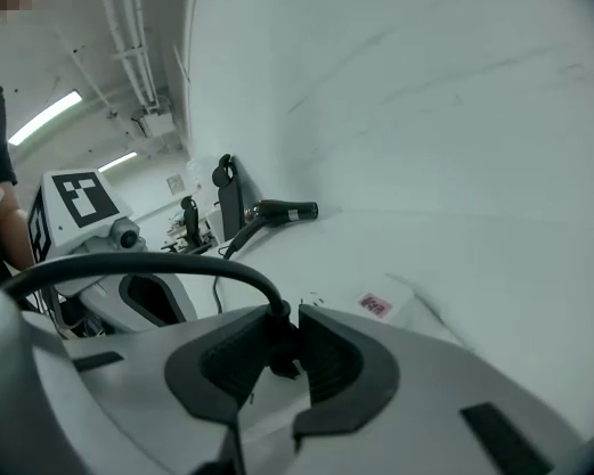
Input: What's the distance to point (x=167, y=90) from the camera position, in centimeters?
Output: 180.5 cm
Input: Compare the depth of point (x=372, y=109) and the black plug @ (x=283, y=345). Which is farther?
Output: point (x=372, y=109)
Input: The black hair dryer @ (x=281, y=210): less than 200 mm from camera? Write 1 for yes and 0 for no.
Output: 0
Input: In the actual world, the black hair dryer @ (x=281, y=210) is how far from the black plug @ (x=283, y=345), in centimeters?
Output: 40.8 cm
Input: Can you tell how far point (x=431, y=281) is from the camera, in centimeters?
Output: 14.9 cm
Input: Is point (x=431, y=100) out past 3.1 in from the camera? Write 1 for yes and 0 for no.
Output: 1
